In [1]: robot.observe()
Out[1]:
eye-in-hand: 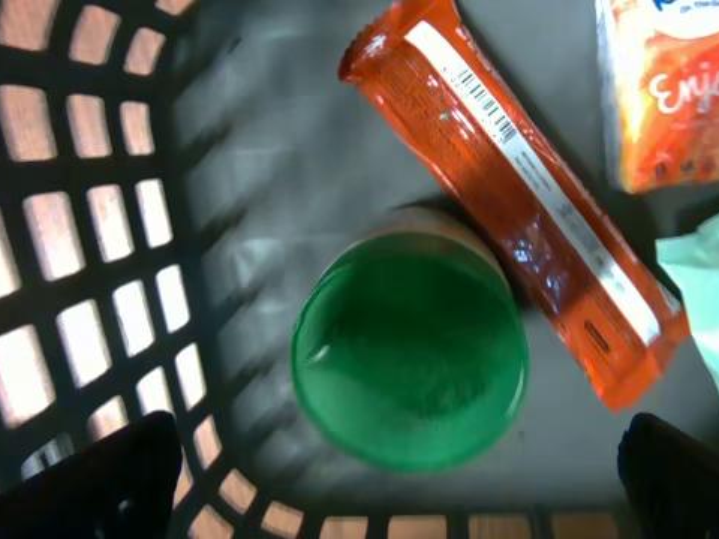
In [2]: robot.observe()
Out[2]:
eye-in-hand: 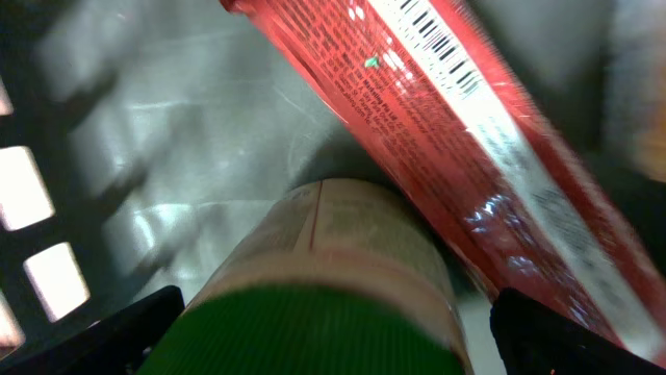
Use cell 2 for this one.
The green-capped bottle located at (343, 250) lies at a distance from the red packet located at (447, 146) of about 3.9 centimeters.
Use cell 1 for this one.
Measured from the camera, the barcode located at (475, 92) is 17.1 centimeters away.
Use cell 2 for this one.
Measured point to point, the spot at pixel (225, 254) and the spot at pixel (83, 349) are 7.3 centimeters apart.
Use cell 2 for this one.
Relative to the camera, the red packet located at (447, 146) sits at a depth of 8.6 centimeters.
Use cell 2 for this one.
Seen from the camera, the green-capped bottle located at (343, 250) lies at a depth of 6.9 centimeters.
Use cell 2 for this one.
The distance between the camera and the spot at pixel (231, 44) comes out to 10.6 centimeters.
